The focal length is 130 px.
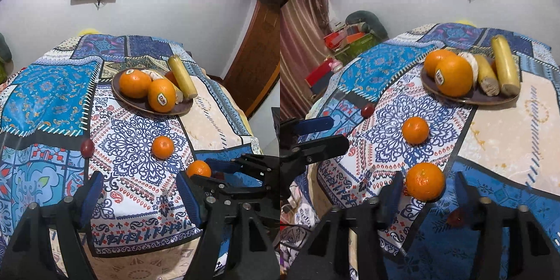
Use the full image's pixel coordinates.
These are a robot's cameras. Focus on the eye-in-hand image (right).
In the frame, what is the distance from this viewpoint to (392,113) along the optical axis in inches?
8.05

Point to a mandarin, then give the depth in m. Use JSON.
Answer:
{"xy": [415, 130], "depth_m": 0.152}

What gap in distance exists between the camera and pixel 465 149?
0.481 feet

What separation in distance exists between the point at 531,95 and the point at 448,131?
187mm

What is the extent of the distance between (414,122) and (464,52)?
163 mm

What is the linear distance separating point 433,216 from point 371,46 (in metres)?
1.678

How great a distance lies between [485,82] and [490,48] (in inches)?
10.27

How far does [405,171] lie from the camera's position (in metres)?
0.147

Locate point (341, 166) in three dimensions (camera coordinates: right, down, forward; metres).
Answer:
(-0.109, 0.036, 0.158)

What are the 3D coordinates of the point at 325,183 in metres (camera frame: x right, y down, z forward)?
(-0.133, 0.058, 0.145)

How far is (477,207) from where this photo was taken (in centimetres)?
6.9

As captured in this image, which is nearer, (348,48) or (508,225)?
(508,225)

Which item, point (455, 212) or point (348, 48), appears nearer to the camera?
point (455, 212)

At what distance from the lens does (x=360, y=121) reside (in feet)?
0.723

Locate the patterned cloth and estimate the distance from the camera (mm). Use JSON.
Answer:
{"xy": [513, 138], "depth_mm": 143}

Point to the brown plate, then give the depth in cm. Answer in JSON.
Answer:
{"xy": [494, 101], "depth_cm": 16.1}

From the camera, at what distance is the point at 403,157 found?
0.521 ft

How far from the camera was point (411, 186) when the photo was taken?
114 mm

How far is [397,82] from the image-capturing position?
9.82 inches

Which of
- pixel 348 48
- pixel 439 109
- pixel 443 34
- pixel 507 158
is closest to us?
pixel 507 158
